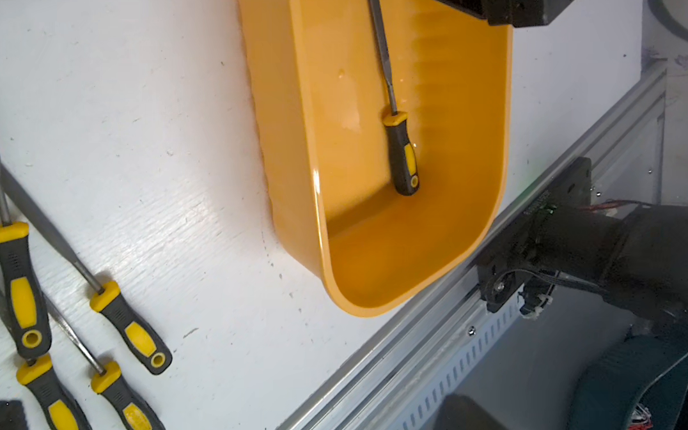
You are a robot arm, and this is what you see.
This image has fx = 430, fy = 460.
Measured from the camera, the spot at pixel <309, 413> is 35.4 cm away.
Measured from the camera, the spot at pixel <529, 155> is 49.0 cm away.
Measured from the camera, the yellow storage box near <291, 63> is 19.1 cm away.
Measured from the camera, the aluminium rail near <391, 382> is 42.4 cm away.
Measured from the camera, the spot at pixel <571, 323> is 67.4 cm away.
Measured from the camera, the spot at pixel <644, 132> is 68.5 cm away.
